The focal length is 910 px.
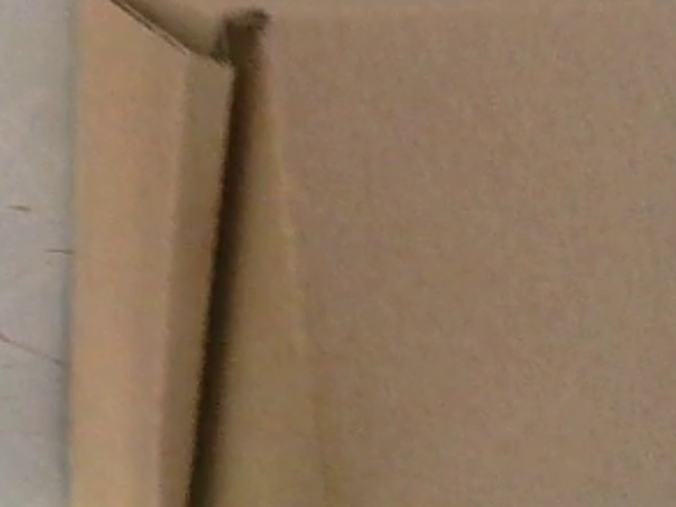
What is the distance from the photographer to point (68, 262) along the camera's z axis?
0.137 metres

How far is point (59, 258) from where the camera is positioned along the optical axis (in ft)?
0.443

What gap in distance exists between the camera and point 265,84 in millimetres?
94

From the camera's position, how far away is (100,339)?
0.131 m

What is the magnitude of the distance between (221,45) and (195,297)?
2.9cm

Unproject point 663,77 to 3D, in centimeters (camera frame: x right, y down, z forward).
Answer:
(4.5, -2.5, 12.9)

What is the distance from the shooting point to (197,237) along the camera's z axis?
0.099m

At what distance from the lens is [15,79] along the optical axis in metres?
0.119

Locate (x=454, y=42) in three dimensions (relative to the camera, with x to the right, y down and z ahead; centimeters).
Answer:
(1.4, -2.5, 10.6)

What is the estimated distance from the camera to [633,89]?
0.411 ft

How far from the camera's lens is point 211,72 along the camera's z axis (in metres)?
0.090

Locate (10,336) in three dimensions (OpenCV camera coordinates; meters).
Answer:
(-0.050, 0.013, 0.136)

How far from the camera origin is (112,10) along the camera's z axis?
109 millimetres
